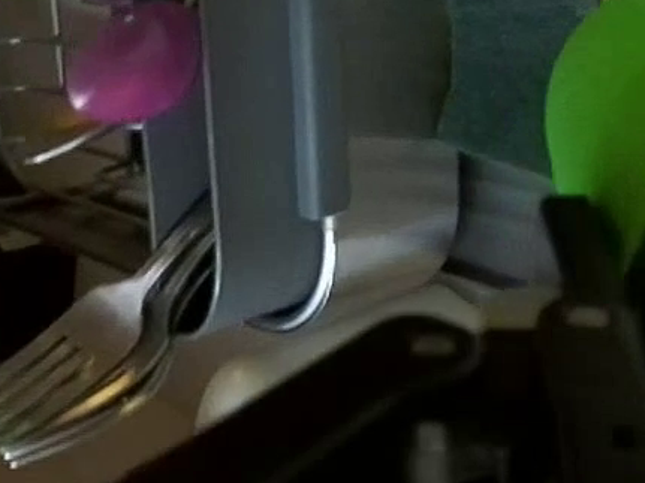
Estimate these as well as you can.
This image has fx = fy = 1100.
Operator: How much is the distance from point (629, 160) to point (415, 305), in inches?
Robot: 12.7 in
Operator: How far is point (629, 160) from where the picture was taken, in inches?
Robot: 6.1 in
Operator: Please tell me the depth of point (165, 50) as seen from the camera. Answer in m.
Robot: 0.330 m
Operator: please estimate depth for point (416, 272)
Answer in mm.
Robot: 421 mm
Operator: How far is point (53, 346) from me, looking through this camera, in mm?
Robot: 397 mm
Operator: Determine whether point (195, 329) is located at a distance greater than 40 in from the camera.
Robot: No
